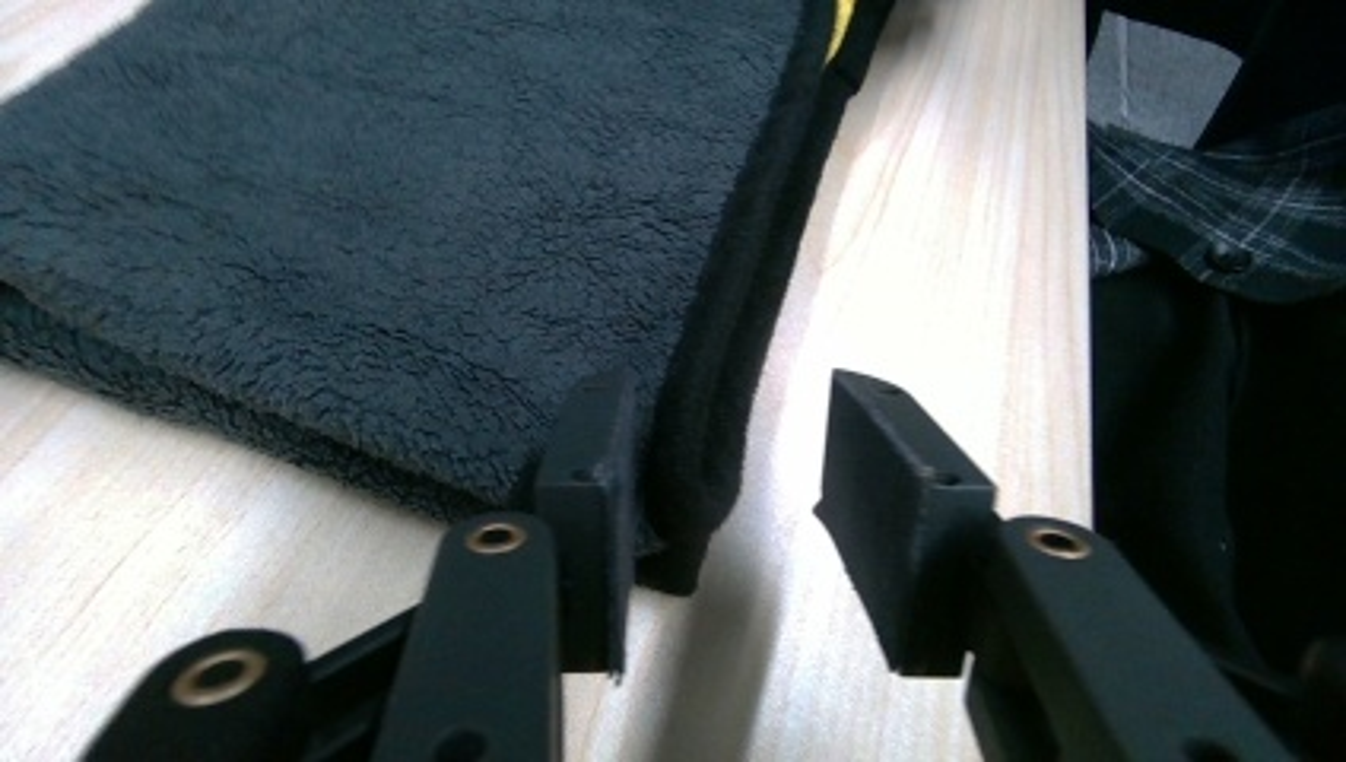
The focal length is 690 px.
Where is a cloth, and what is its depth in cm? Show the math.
Position in the image: (379, 214)
Opposite edges: (58, 73), (779, 297)
Apparent size = sqrt((779 - 58)**2 + (297 - 73)**2) = 755 px
Physical size ~ 16.7 cm
Depth = focal length * physical size / apparent size = 690 * 16.7 / 755 = 15.3 cm
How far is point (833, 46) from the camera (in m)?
0.19
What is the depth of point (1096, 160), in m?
0.28
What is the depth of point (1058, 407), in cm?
15.4
